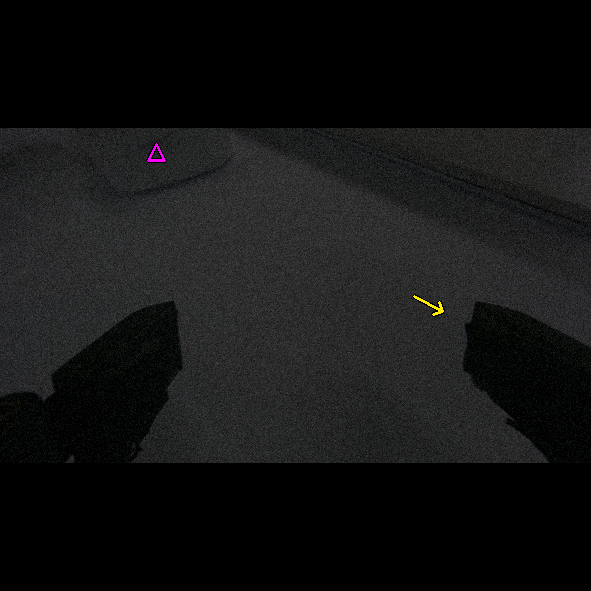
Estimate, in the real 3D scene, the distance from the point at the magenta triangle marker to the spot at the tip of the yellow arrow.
0.222 m
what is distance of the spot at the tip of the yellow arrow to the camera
0.159 m
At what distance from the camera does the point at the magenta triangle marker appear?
0.222 m
